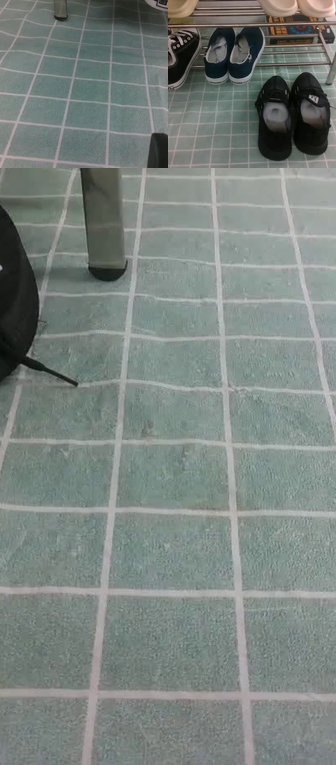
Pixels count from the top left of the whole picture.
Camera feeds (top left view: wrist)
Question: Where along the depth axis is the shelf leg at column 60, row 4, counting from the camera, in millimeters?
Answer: It's roughly 402mm from the lens.

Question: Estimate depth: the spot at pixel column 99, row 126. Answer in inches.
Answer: The depth is 10.4in.

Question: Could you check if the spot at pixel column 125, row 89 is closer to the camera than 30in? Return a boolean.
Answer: true

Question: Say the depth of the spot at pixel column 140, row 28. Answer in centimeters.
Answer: It's about 41.3cm away.

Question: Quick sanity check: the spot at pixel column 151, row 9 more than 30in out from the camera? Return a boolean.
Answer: false

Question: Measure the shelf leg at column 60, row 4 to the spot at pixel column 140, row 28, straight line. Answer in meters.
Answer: Around 0.137m.

